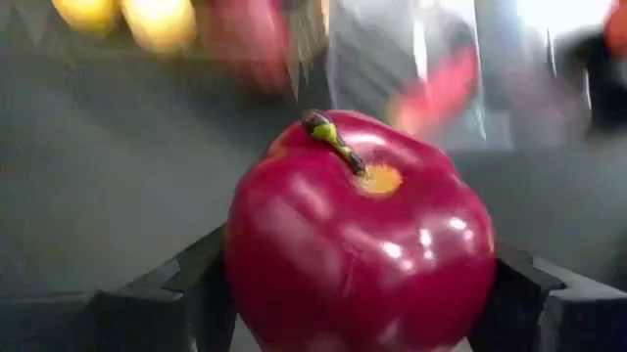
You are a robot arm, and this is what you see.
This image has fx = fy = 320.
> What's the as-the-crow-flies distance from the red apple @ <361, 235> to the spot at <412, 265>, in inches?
0.4 in
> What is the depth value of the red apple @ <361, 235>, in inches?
2.4 in
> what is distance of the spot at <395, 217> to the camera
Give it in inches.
2.6 in
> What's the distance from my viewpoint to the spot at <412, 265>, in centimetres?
6.0 cm
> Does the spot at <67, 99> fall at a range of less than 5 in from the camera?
no
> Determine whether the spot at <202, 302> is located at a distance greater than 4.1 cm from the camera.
yes
